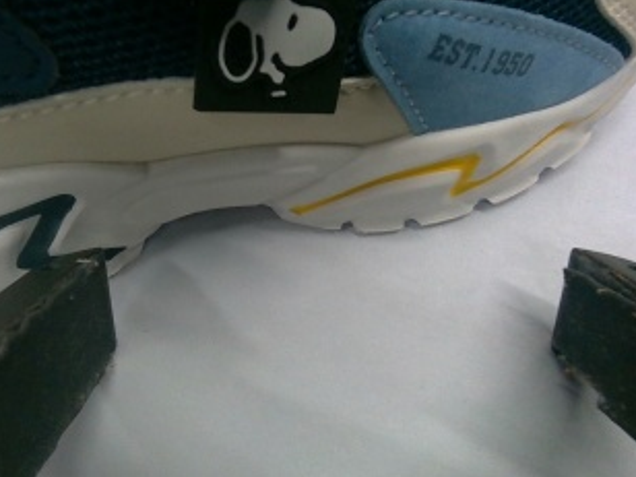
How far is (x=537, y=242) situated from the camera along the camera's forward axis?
0.11 m

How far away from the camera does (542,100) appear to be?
0.304 ft

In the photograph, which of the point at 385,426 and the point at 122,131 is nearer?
the point at 122,131

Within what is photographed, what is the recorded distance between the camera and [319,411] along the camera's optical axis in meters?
0.09

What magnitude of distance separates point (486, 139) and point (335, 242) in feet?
0.13

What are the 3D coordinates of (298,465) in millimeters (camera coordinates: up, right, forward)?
(-43, -4, 85)

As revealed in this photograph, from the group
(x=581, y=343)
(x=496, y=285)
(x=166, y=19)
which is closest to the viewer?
(x=166, y=19)

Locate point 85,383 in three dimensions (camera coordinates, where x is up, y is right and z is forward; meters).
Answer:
(-0.023, -0.038, 0.071)

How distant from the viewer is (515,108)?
3.58 inches

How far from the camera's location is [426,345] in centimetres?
9.6

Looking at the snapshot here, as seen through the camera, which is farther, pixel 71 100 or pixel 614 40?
pixel 614 40

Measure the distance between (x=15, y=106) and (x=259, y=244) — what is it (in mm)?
58

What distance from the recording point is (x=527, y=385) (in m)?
0.09

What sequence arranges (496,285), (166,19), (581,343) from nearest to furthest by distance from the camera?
(166,19) → (581,343) → (496,285)

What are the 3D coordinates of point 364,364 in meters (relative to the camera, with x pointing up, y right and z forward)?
(-0.026, 0.009, 0.094)

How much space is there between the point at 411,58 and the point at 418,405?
6.5 cm

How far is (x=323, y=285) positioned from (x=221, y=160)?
40 millimetres

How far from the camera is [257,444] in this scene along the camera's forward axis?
0.09m

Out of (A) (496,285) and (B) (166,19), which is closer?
(B) (166,19)

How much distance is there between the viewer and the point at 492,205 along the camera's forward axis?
0.11 m

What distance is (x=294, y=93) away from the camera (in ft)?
0.21

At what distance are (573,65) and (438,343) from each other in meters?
0.06

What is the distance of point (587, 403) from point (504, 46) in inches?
2.80
